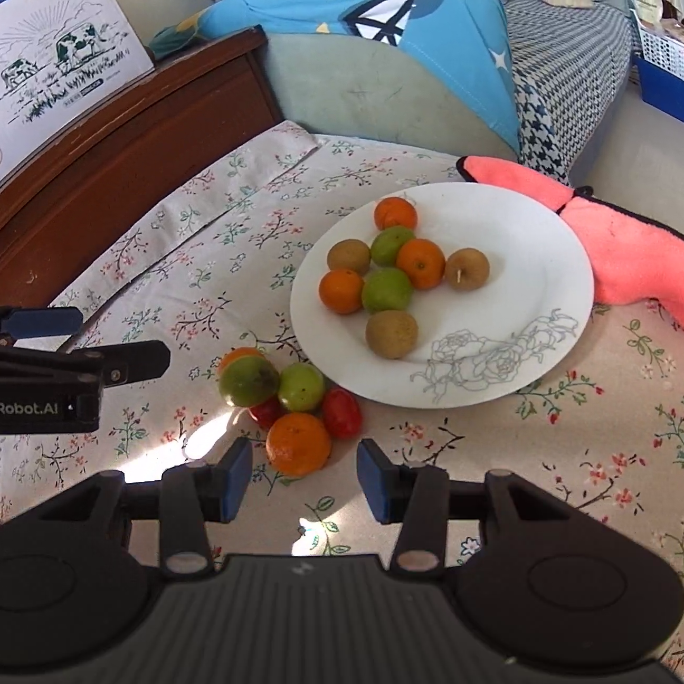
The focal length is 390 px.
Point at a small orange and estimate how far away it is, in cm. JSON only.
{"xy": [419, 258], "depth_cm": 23.2}
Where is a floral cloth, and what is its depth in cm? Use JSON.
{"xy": [624, 432], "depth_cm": 15.5}
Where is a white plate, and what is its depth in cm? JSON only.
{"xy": [486, 341], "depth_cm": 20.7}
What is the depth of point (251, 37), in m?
0.370
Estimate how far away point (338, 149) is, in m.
0.420
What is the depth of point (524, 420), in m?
0.183
